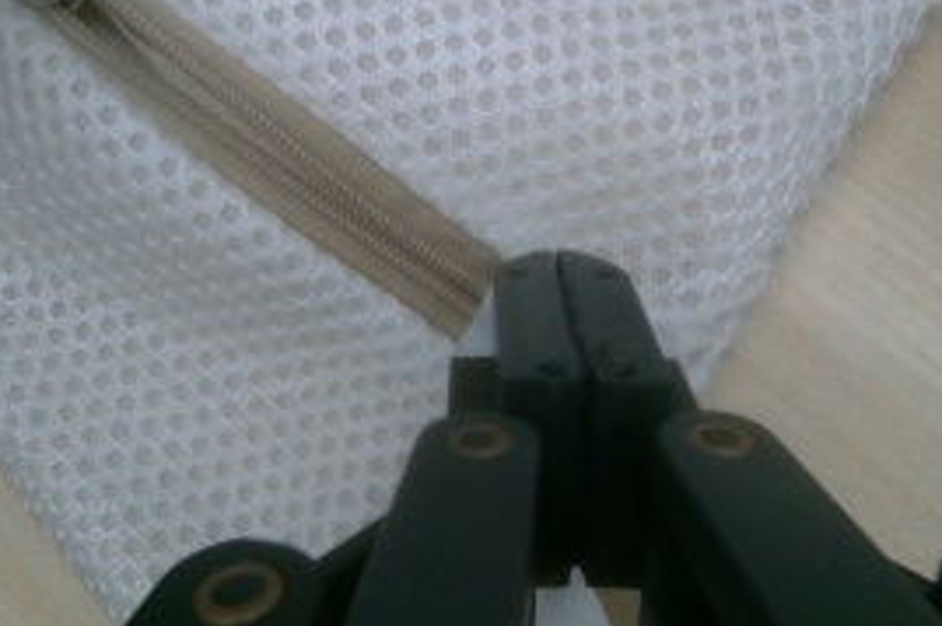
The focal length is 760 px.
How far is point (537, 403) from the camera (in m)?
0.07
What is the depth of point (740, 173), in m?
0.10
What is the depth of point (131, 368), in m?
0.10
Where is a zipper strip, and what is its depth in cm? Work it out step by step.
Location: (232, 117)
Endpoints: (186, 146), (246, 69)
Span in the image = √((246 - 186)² + (146 - 69)²) = 98 px
True span ≈ 1.4 cm
Distance = focal length · true span / span in the image = 760 · 1.4 / 98 = 10.9 cm
